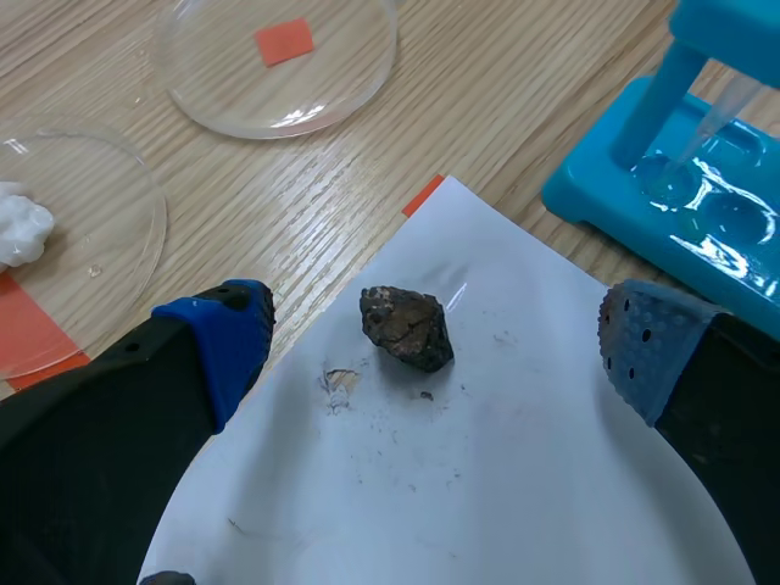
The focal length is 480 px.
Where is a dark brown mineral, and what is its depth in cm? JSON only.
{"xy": [406, 327], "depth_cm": 11.9}
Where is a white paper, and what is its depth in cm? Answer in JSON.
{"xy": [512, 499], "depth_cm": 12.2}
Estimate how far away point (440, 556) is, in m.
0.12
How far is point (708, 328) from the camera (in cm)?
8.2
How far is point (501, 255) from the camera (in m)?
0.15
